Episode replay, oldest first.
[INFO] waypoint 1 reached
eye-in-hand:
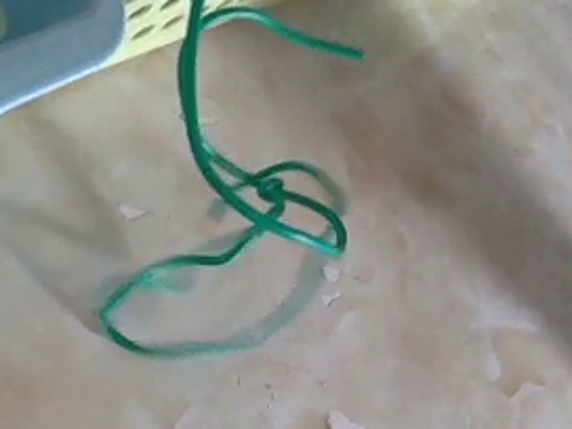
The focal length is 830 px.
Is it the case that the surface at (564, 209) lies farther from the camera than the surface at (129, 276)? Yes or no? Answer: Yes.
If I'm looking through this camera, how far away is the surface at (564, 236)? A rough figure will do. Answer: 17 in.
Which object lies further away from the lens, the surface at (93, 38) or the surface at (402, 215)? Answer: The surface at (402, 215).
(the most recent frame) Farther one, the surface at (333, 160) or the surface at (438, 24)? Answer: The surface at (438, 24).
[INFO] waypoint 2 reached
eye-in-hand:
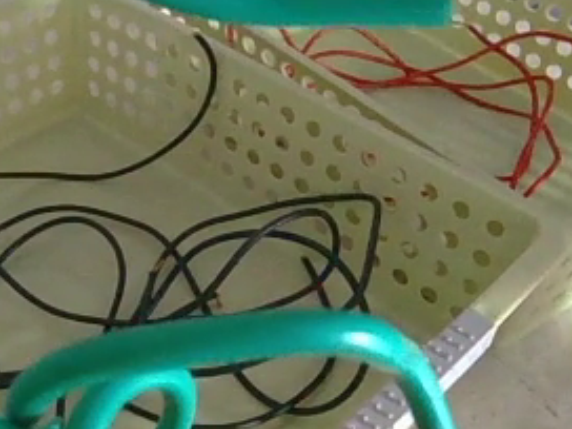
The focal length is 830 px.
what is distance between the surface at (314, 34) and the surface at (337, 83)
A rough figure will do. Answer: 8 in.
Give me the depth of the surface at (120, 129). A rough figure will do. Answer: 18 in.
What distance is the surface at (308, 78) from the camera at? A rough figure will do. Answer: 16 in.
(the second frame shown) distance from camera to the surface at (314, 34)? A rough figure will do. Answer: 23 in.
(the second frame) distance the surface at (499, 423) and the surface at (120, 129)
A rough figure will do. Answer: 10 in.
